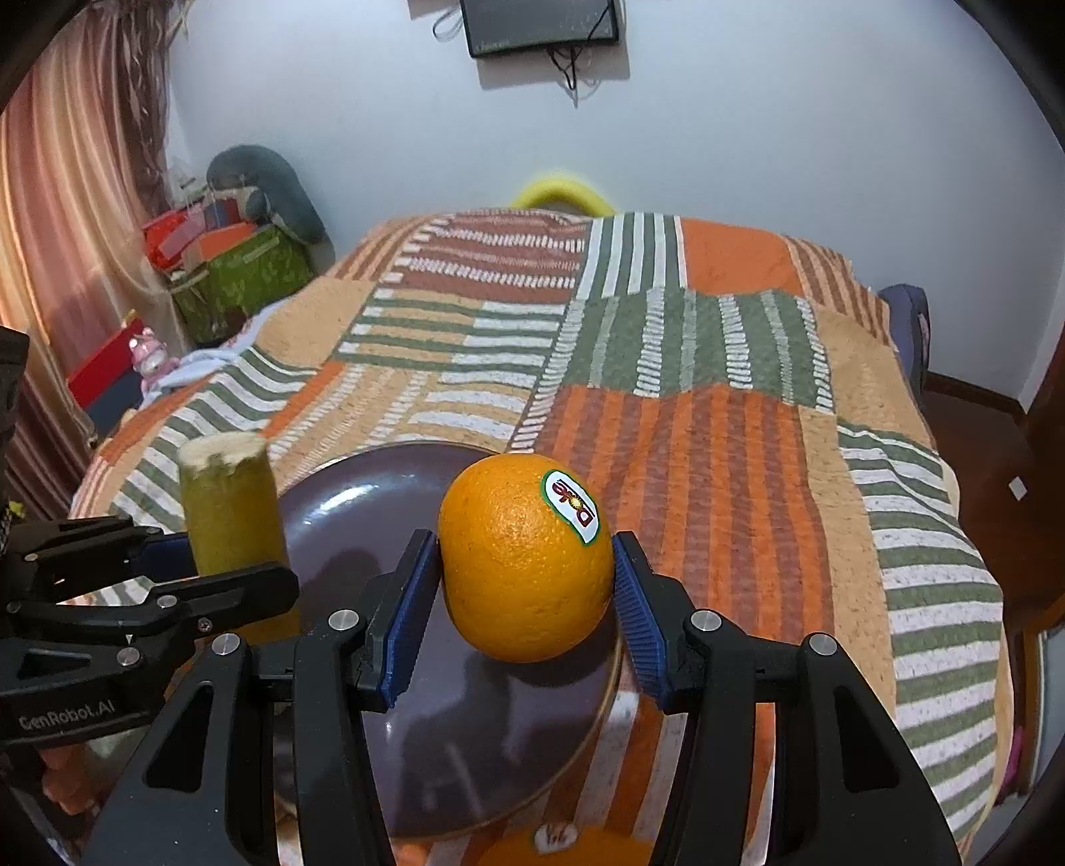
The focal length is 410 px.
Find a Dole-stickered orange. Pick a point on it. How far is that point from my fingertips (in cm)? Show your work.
Where the fingertips would meet: at (523, 555), depth ≈ 12.9 cm
Dole-stickered orange: at (526, 566), depth ≈ 9.5 cm
Ahead = object depth - fingertip depth = 9.5 - 12.9 = -3.4 cm
Right of the fingertips ≈ 0.0 cm
Down from the fingertips ≈ -0.7 cm
Straight-line distance = √(ahead² + right² + down²) = √((-3.4)² + 0.0² + (-0.7)²) = 3.5 cm
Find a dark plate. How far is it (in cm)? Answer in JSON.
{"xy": [346, 492], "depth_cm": 20.8}
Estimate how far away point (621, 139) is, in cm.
85.7
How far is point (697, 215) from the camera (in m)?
0.945
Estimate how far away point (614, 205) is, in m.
1.006
